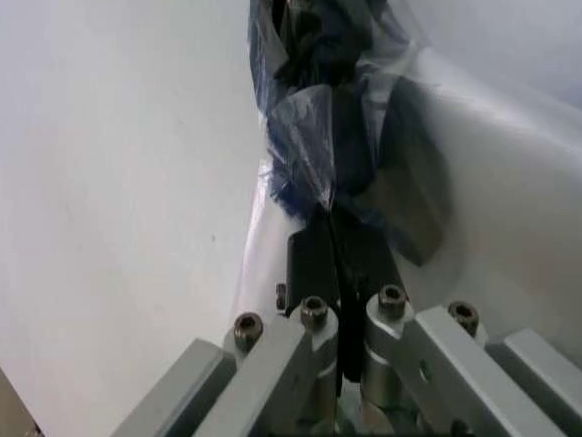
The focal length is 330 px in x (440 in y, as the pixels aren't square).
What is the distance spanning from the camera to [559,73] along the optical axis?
0.118 metres

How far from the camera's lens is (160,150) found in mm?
230

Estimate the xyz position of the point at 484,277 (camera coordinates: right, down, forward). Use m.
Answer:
(0.074, 0.017, 0.122)

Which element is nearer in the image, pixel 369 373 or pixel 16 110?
pixel 369 373

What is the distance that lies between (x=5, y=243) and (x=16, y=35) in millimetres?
246

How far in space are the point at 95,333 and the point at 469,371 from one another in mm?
417

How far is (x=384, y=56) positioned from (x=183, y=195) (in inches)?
6.52

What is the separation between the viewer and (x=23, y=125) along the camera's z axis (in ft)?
0.995

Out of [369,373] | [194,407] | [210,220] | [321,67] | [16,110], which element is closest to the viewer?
[194,407]

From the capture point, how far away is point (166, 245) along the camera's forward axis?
0.855ft

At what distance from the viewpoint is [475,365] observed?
65 millimetres

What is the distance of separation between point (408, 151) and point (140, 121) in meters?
0.186

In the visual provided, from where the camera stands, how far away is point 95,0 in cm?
21.3

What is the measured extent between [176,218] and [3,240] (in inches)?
12.83

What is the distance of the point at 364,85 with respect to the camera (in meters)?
0.113

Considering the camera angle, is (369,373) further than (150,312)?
No

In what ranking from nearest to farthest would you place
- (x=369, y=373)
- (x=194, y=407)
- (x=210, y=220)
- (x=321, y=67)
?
(x=194, y=407), (x=369, y=373), (x=321, y=67), (x=210, y=220)

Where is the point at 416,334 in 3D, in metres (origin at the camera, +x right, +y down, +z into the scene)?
(0.030, 0.021, 0.077)

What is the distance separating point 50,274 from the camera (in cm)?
38.1

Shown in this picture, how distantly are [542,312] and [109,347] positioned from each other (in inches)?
15.86

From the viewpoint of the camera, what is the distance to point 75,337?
0.407 metres

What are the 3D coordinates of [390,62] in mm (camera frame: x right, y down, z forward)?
(35, -41, 112)

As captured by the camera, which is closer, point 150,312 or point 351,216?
point 351,216
